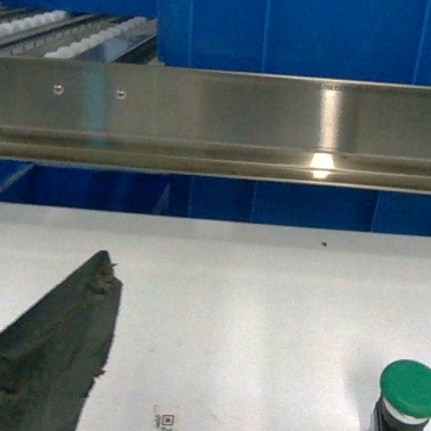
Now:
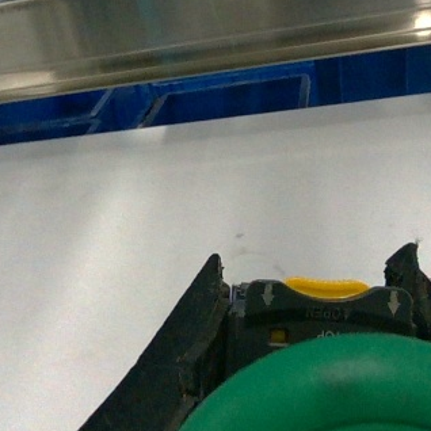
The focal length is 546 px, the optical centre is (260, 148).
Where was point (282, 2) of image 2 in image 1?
[106, 108]
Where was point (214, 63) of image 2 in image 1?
[31, 150]
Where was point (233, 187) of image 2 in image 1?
[15, 280]
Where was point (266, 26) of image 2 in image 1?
[87, 127]
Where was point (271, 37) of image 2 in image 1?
[91, 138]
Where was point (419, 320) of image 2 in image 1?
on the gripper
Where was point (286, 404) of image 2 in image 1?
out of view
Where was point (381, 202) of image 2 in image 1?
[153, 324]
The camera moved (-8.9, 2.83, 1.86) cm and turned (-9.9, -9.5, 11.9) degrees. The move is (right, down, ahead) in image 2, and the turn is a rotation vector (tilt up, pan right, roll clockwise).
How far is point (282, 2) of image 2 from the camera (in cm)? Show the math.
Match in image 1: (106, 108)
Lens distortion: small
Without the rotation = (106, 108) rotated by (9.9, 9.5, -11.9) degrees = (183, 38)
Parallax in x = 183 − 282 = -99 px
Pixels from centre = 183 − 260 = -77 px
Depth = (focal length × move right − pixels from centre × move ahead) ÷ parallax = (546 × (-8.9) − (-77) × 1.86) ÷ (-99) = (-4859.4 − (-143.22)) ÷ (-99) = -4716.18 ÷ (-99) = 47.6 cm
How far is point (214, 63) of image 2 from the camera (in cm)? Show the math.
Match in image 1: (31, 150)
Lens distortion: small
Without the rotation = (31, 150) rotated by (9.9, 9.5, -11.9) degrees = (125, 94)
Parallax in x = 125 − 214 = -89 px
Pixels from centre = 125 − 260 = -135 px
Depth = (focal length × move right − pixels from centre × move ahead) ÷ parallax = (546 × (-8.9) − (-135) × 1.86) ÷ (-89) = (-4859.4 − (-251.1)) ÷ (-89) = -4608.3 ÷ (-89) = 51.8 cm
